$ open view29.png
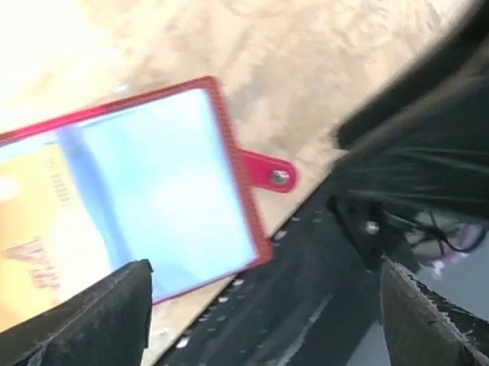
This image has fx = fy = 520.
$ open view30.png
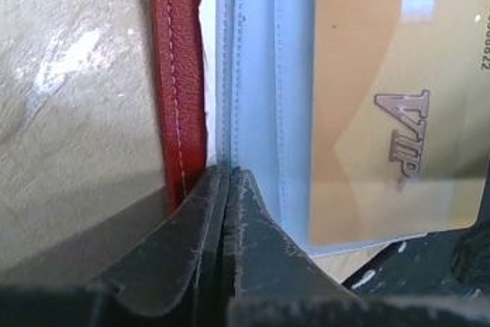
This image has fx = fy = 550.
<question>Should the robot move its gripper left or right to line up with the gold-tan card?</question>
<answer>right</answer>
